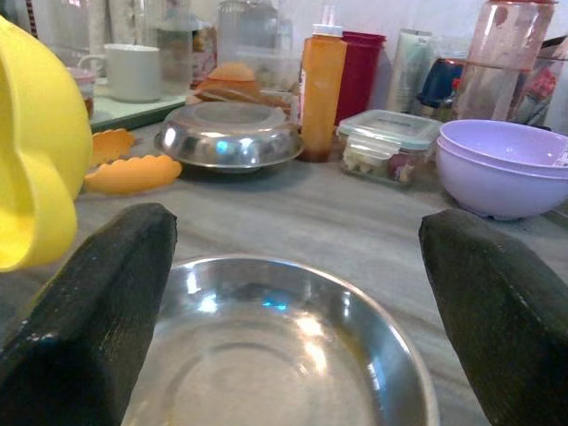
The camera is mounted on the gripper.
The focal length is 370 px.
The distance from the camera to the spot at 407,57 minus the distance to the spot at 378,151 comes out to 17.9 centimetres.
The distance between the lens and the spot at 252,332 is 20.1 centimetres.
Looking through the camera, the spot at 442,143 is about 36.9 centimetres away.
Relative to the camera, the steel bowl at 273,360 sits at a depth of 18.9 centimetres.
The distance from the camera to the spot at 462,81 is 47.0 centimetres.
